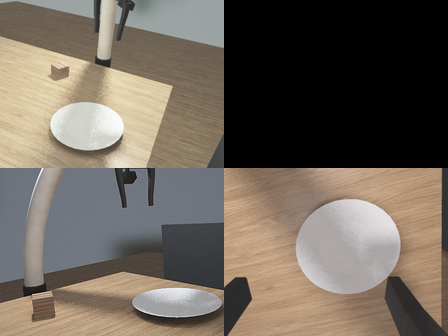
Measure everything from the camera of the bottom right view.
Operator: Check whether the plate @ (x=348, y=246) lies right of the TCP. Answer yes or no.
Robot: Yes.
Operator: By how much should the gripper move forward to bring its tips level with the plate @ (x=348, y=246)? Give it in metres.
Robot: 0.277 m forward.
